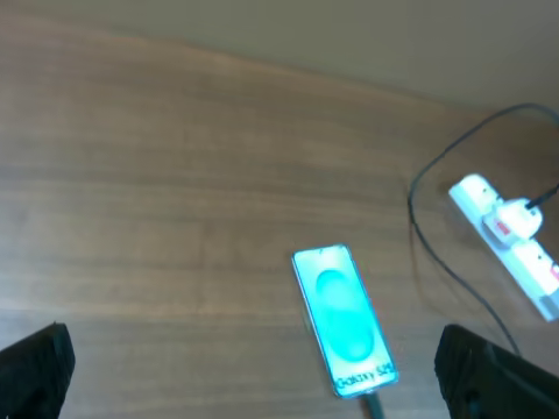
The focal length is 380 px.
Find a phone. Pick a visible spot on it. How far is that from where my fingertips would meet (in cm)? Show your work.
Where the fingertips would meet: at (255, 344), depth ~ 9.5 cm
Phone: at (349, 338), depth ~ 37.1 cm
Ahead = object depth - fingertip depth = 37.1 - 9.5 = 27.6 cm
Right of the fingertips ~ 9.0 cm
Down from the fingertips ~ 9.2 cm
Straight-line distance = sqrt(ahead**2 + right**2 + down**2) = sqrt(27.6**2 + 9.0**2 + 9.2**2) = 30.5 cm
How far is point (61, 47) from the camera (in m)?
0.470
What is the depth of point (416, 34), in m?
0.551
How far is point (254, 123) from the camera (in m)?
0.498
